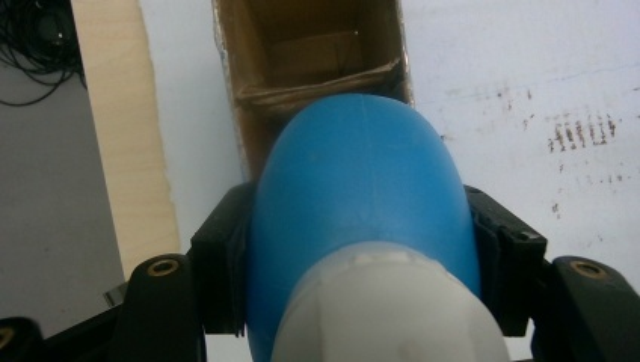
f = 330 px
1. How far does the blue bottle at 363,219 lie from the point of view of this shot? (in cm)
7.3 cm
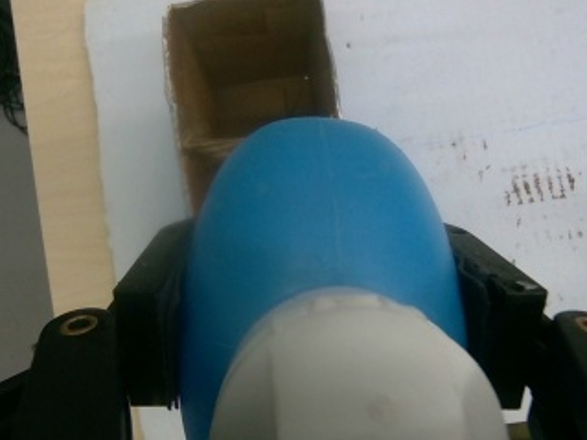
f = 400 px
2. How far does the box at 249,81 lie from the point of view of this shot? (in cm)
40.9 cm
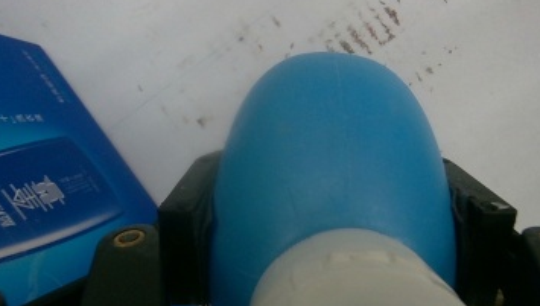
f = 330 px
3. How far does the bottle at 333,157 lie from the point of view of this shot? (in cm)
7.8 cm
